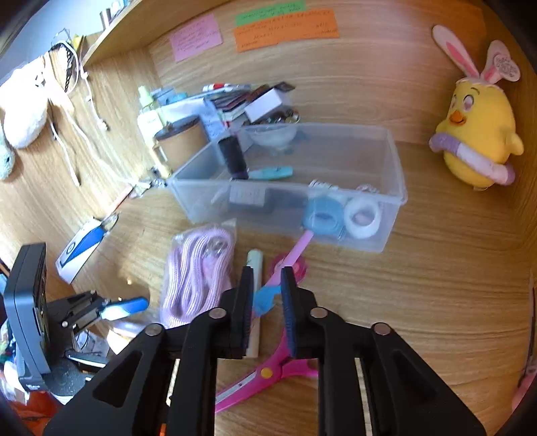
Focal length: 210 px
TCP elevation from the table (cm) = 6.1
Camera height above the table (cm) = 17.5
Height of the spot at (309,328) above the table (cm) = 9.2
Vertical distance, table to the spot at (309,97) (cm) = 8.6
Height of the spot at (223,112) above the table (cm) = 10.1
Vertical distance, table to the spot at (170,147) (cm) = 8.5
